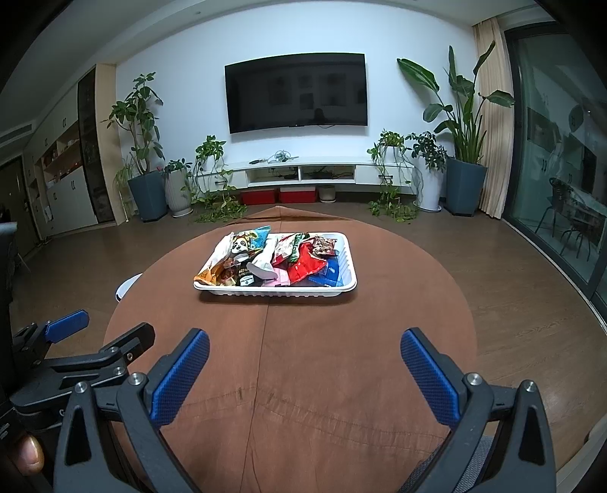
Input: What depth would a depth sensor at the camera report for the brown cloth at [304, 398]?
Output: ~23.5 cm
Input: From the surface at [408, 381], how far is the surface at [145, 164]?
Output: ~301.3 cm
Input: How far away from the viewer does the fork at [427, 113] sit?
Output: Not in this picture
